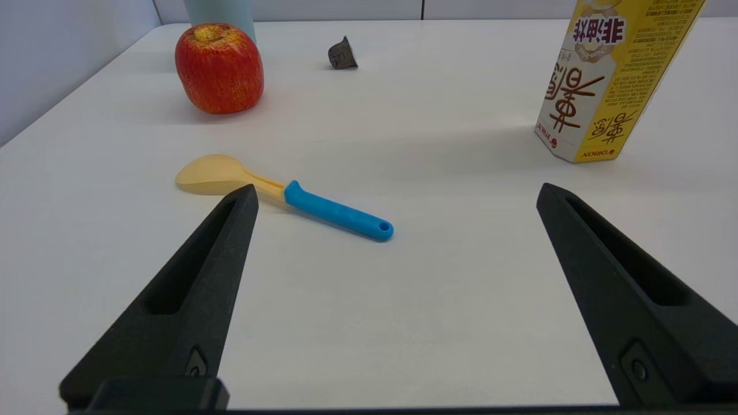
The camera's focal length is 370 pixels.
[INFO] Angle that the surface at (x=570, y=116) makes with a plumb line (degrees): 4
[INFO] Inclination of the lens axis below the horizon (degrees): 42
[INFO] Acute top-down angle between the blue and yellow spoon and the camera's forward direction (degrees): 69
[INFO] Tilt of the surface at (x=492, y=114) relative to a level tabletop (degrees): 0
